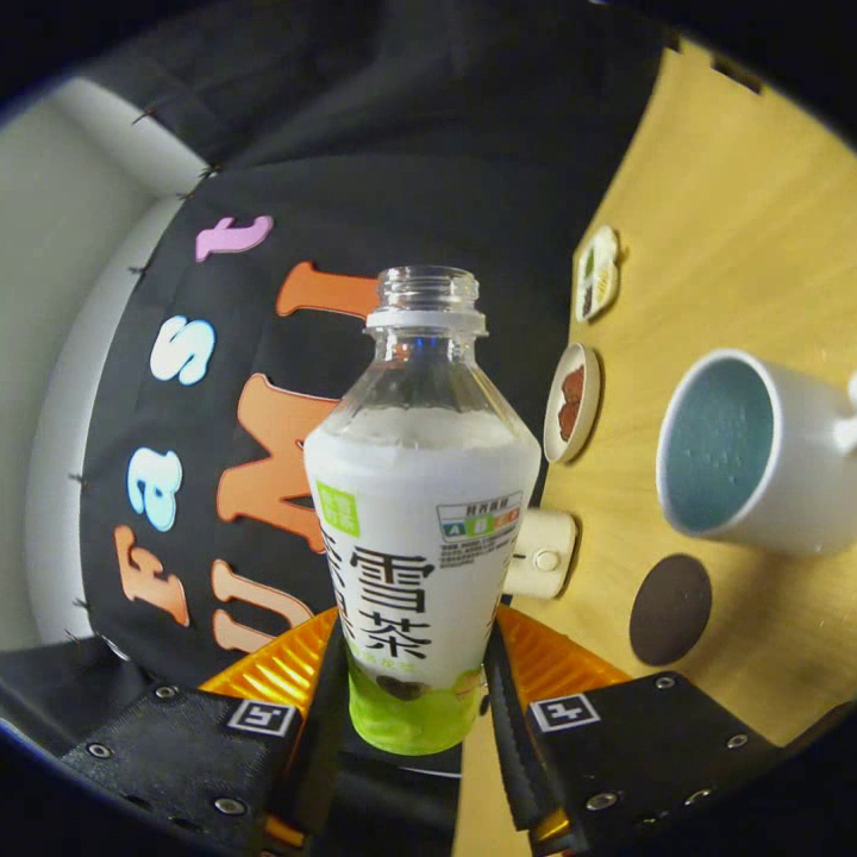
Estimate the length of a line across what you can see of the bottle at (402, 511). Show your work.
True size: about 5.0 cm
Opposite edges: (320, 527), (532, 488)
Size in pixels = sqrt((532 - 320)^2 + (527 - 488)^2) = 216 px
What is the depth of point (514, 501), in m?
0.09
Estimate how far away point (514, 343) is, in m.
0.70
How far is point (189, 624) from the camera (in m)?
0.77
